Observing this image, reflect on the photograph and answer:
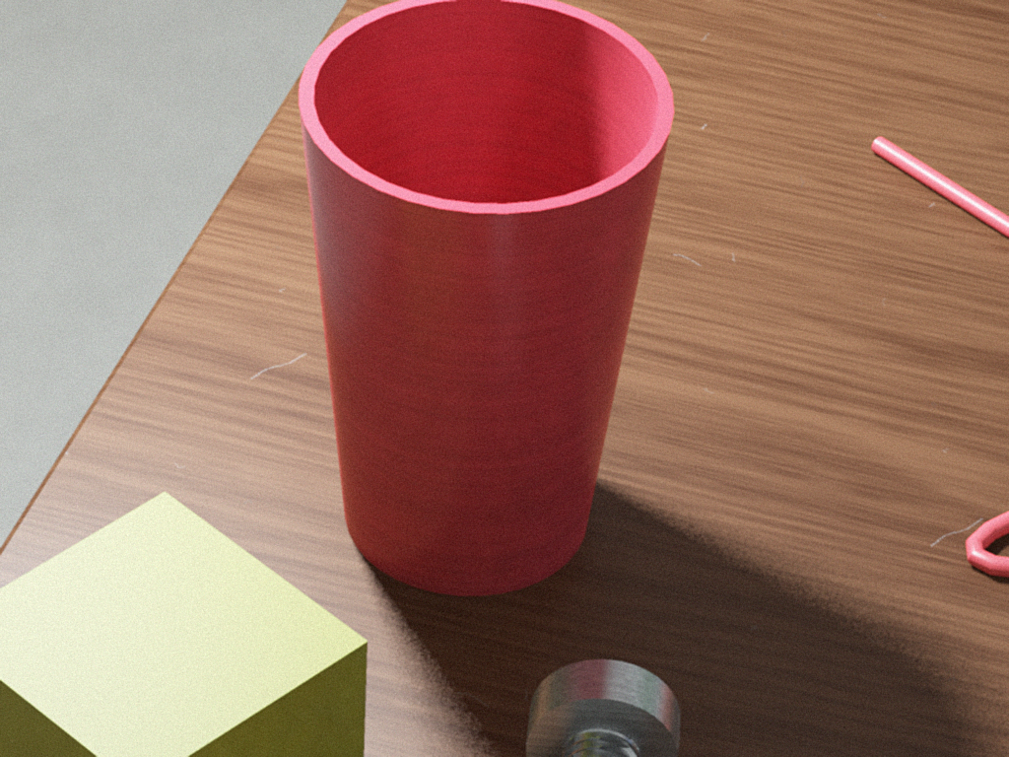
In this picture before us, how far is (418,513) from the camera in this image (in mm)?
915

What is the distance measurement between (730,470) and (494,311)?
0.373 ft

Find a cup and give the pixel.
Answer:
(477,292)

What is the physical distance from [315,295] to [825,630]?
155 mm

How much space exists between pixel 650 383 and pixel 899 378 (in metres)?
0.057

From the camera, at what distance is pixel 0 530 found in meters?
1.987

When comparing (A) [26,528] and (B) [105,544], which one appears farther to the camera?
(A) [26,528]

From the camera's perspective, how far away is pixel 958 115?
1071 mm

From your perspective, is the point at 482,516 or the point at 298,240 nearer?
the point at 482,516

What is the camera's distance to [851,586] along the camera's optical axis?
93.8cm

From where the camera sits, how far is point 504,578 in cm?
92.8

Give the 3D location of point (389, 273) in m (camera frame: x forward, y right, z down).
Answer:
(0.869, -0.023, -0.021)

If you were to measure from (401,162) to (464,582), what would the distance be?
0.090m

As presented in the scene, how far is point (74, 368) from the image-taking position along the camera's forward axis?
2.077 meters

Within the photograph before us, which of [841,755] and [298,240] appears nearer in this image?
[841,755]

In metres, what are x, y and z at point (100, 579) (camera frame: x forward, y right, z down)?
(0.844, -0.078, 0.039)

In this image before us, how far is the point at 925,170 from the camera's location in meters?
1.046

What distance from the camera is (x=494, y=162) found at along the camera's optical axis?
92.8cm
